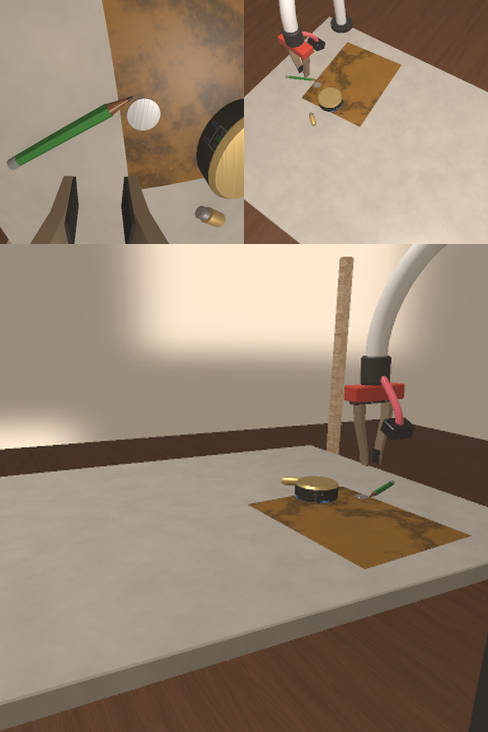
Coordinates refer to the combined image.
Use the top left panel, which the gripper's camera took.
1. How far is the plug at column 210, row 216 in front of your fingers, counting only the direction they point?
Something like 4.0 cm.
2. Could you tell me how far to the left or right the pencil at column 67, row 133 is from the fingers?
Looks like 2.4 cm left.
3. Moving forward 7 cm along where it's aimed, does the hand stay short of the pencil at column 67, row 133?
Nope
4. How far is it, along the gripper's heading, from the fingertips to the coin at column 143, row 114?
I'd say 5.8 cm.
